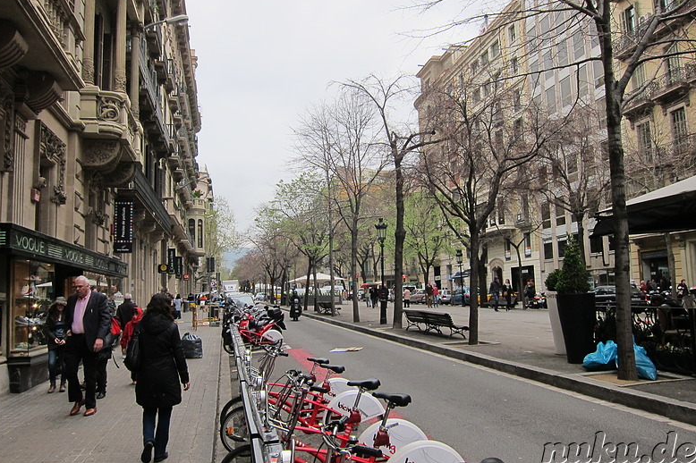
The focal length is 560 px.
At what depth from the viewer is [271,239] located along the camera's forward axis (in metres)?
51.2

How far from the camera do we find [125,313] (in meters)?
13.6

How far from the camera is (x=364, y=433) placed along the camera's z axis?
435 cm

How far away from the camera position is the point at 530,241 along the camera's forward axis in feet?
174

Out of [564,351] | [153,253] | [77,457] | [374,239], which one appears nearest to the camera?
[77,457]

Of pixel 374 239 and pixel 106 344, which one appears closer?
pixel 106 344

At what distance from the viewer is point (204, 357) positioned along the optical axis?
48.9 ft

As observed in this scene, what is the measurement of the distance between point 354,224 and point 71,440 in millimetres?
21651

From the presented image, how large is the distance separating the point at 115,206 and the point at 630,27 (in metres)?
23.0

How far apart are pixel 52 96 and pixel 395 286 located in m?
13.6

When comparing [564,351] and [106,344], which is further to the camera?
[564,351]

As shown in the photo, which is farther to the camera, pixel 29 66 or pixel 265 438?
pixel 29 66

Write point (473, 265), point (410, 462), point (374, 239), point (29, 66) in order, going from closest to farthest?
point (410, 462), point (29, 66), point (473, 265), point (374, 239)

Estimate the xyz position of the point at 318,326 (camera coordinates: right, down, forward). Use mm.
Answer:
(-1432, 4551, 26645)

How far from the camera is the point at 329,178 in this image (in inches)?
1235

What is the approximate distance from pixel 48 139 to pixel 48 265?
3.11 meters

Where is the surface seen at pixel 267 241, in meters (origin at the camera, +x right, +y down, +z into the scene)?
(-7.65, 0.99, 53.28)

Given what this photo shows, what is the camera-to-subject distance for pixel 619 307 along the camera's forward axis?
9385 mm

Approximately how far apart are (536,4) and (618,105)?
141 inches

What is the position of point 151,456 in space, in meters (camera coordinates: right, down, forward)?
(-2.04, 2.33, 5.78)

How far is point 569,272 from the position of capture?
11.2 m

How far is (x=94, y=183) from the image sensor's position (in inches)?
657

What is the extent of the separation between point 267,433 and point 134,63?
19101 mm
